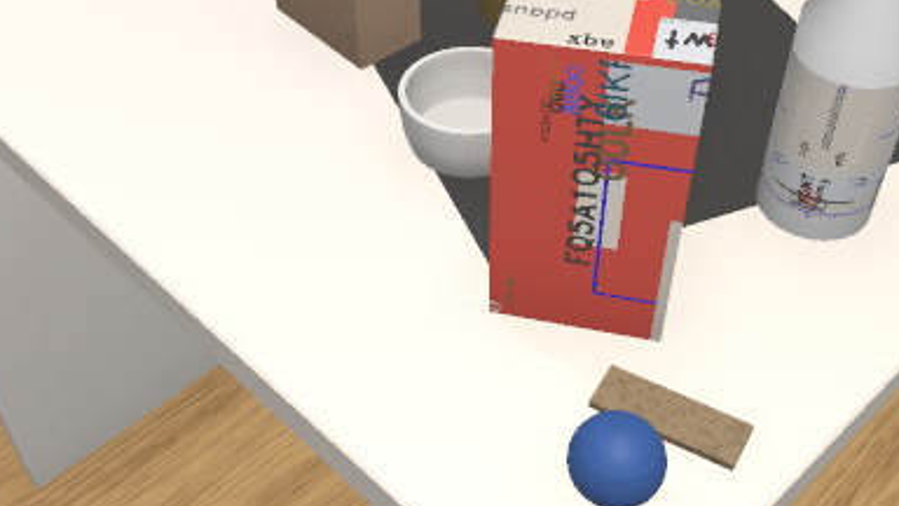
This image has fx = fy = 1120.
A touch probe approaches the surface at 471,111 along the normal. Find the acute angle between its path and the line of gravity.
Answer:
0 degrees.
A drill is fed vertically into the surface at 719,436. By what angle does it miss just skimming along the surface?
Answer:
90 degrees.
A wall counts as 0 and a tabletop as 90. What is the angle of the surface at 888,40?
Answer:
28 degrees.
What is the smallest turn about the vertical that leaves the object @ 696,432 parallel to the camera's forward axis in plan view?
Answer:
59 degrees.
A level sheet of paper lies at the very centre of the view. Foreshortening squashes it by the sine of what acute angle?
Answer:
46 degrees.
